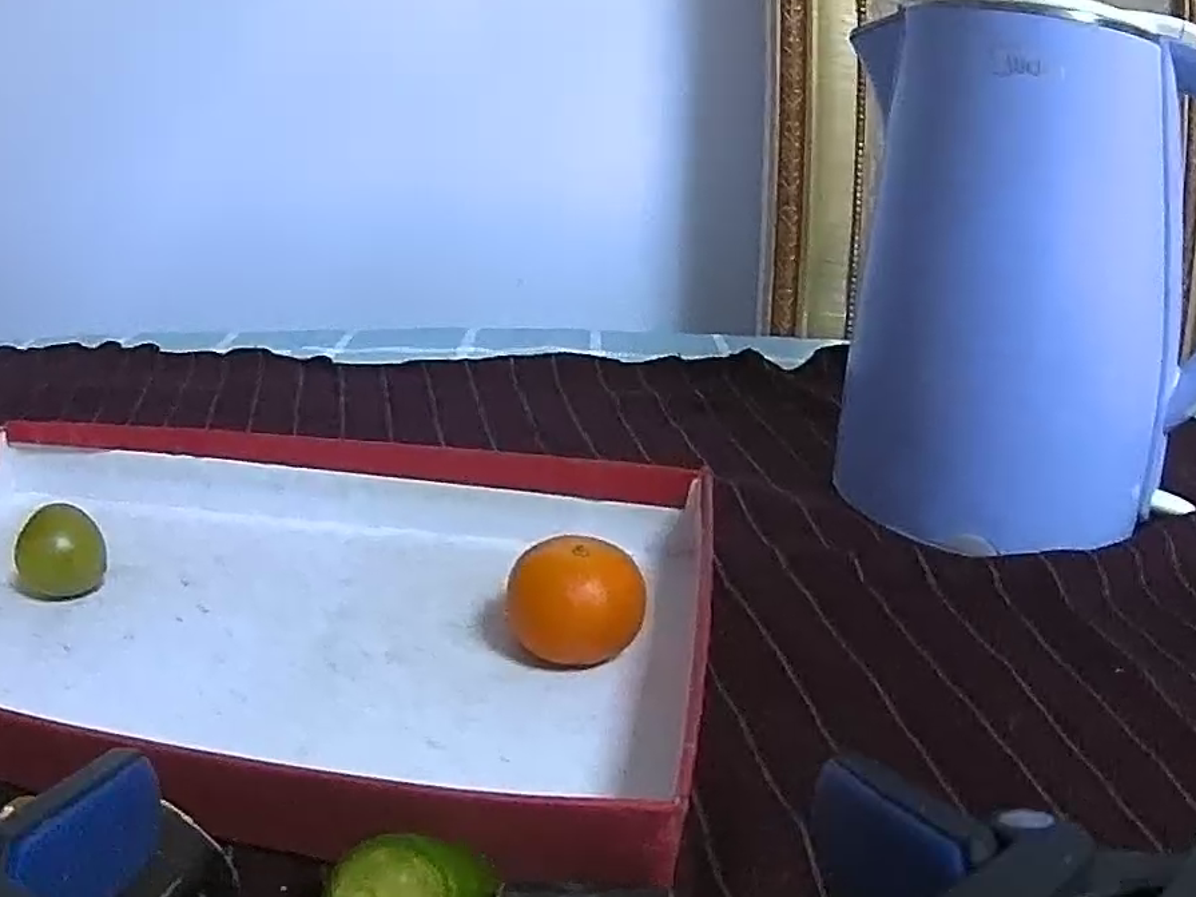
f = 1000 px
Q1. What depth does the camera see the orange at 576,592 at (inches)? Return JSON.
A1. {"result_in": 11.4}

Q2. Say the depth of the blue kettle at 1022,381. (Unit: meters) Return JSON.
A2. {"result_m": 0.348}

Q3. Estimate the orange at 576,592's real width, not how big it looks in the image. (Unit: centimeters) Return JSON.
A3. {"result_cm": 4.2}

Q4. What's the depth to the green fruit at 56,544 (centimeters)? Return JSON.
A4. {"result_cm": 33.3}

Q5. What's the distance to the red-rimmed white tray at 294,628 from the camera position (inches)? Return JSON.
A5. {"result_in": 12.7}

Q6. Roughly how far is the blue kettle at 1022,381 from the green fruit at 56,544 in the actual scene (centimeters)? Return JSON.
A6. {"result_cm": 36.9}

